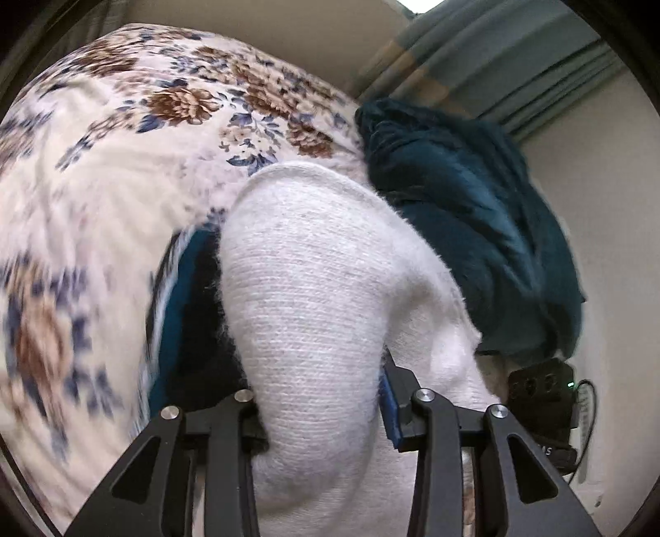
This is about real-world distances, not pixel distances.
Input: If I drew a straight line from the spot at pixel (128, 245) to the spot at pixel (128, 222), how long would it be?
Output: The spot at pixel (128, 245) and the spot at pixel (128, 222) are 0.03m apart.
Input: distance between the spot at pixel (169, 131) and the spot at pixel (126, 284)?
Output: The estimated distance from the spot at pixel (126, 284) to the spot at pixel (169, 131) is 0.27m.
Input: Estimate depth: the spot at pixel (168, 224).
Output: Seen from the camera, the spot at pixel (168, 224) lies at a depth of 0.27m.
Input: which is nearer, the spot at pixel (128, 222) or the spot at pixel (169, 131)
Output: Of the two, the spot at pixel (128, 222) and the spot at pixel (169, 131), the one nearest the camera is the spot at pixel (128, 222).
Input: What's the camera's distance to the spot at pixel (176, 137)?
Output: The photo places the spot at pixel (176, 137) at a depth of 0.31m.
